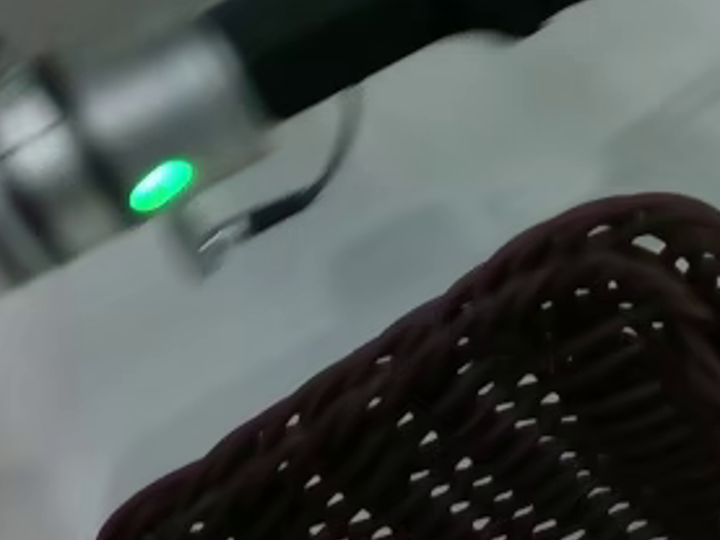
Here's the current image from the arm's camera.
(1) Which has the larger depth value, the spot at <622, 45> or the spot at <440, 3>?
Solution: The spot at <622, 45>
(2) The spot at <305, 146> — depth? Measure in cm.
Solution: Roughly 68.3 centimeters
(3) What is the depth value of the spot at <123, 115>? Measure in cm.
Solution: Roughly 41.2 centimeters
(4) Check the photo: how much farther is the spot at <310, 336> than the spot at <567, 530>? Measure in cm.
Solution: Roughly 19.5 centimeters
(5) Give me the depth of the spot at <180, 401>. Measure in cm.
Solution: Roughly 60.1 centimeters
